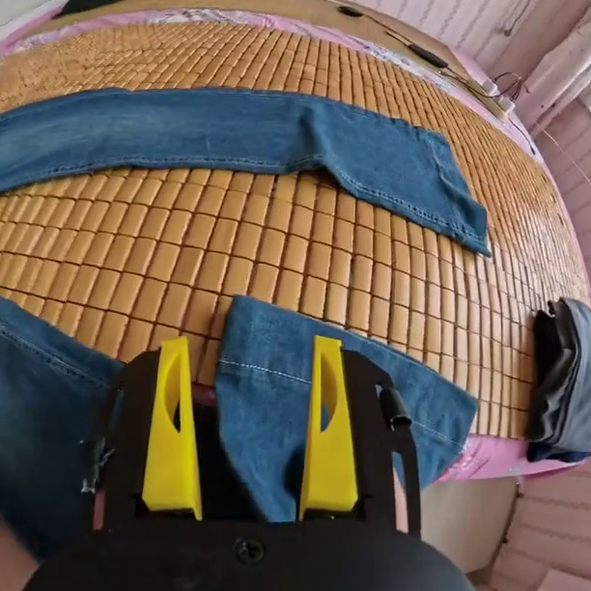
the depth at the spot at pixel (216, 319)?
Answer:
Approx. 0.229 metres.
From the camera, how far is the spot at pixel (53, 198)?
Answer:
Approx. 0.230 metres.
Tell me the distance from the viewpoint to the spot at pixel (141, 118).
Answer:
Approx. 0.295 metres.
Which is the far one, the spot at pixel (157, 312) or the spot at pixel (129, 148)?
Answer:
The spot at pixel (129, 148).
camera to the spot at pixel (420, 165) distance pls
Answer:
Approx. 0.390 metres.
How far from the spot at pixel (450, 187) is the spot at pixel (420, 165)?
Answer:
Approx. 0.057 metres.
I want to know how far the spot at pixel (450, 187) is from the camera.
Answer:
Approx. 0.379 metres.
